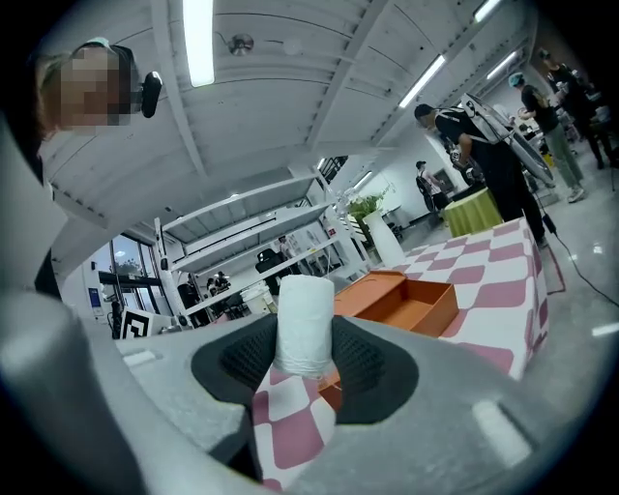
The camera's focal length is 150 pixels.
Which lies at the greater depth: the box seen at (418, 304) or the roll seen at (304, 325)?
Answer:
The box.
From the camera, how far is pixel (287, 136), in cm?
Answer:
217.3 centimetres.
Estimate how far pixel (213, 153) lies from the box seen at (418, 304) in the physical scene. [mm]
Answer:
2642 millimetres.
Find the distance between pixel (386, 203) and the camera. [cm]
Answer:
466.1 centimetres.
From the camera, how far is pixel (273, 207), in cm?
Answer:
212.5 centimetres.
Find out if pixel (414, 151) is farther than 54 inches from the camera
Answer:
Yes.
